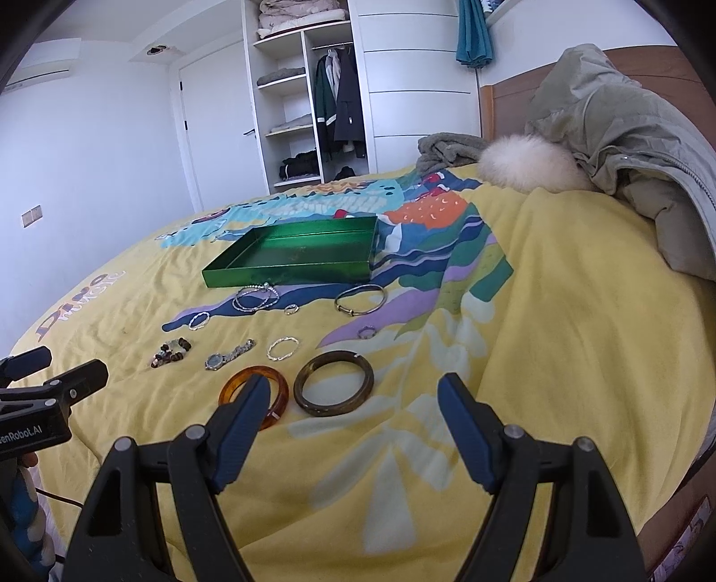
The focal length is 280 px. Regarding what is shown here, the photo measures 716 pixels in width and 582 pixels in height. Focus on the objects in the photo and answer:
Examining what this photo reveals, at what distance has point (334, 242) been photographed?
54.7 centimetres

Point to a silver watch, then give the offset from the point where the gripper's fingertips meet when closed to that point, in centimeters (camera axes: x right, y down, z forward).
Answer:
(228, 353), offset (-15.5, 2.8, 17.8)

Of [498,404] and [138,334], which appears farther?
[138,334]

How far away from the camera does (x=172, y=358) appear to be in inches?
11.90

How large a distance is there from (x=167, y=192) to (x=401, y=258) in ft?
8.583

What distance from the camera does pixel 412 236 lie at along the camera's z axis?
48.2 cm

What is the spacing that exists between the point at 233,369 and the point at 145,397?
13.1cm

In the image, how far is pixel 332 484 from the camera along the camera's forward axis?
0.544 feet

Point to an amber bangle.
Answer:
(232, 385)

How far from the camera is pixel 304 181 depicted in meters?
1.851

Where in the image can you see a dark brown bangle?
(333, 383)

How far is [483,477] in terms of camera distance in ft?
0.200

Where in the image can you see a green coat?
[626,134]

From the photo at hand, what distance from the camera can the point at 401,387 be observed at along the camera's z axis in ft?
0.752

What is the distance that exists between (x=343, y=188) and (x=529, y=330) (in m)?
1.007

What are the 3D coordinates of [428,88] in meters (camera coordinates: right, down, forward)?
(0.447, -1.285, 1.245)

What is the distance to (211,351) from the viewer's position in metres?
0.314

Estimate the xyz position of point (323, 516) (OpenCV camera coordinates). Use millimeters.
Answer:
(-21, 147, 145)

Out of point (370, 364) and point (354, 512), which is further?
point (370, 364)

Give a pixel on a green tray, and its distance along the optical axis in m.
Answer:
(286, 271), 0.415 m

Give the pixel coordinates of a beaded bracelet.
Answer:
(170,351)

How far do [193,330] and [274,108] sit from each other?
2035mm

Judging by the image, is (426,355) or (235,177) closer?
(426,355)
